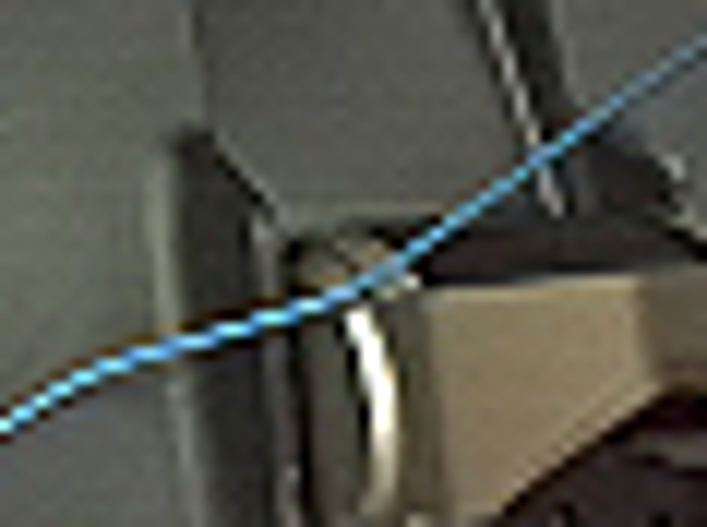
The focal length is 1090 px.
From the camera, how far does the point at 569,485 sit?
353mm

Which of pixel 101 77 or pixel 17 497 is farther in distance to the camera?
pixel 101 77

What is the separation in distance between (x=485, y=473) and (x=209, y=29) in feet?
0.826

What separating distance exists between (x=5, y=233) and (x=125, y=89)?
0.269 feet

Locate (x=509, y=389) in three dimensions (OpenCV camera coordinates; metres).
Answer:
(0.046, 0.038, 0.358)

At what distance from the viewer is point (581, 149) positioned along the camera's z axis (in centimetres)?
56.6

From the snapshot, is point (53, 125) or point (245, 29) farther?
point (245, 29)

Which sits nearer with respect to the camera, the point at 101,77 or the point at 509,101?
the point at 101,77

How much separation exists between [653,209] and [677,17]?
0.108 m

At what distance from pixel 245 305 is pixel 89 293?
0.198 feet

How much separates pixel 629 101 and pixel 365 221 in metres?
0.161

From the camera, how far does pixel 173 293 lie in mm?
426

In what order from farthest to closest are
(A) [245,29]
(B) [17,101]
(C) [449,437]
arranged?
(A) [245,29], (B) [17,101], (C) [449,437]

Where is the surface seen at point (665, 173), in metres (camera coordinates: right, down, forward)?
(0.149, -0.046, 0.584)

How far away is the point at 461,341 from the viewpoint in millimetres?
365

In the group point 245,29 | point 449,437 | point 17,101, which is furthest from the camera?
point 245,29

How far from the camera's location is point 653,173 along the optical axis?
0.581 metres

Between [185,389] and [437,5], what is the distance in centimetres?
26.2

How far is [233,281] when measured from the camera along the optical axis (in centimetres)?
42.0

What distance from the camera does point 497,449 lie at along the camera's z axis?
1.181 feet

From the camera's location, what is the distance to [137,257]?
426 millimetres

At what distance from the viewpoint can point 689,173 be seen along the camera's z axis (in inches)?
23.34

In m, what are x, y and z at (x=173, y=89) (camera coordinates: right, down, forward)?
(-0.075, -0.073, 0.452)
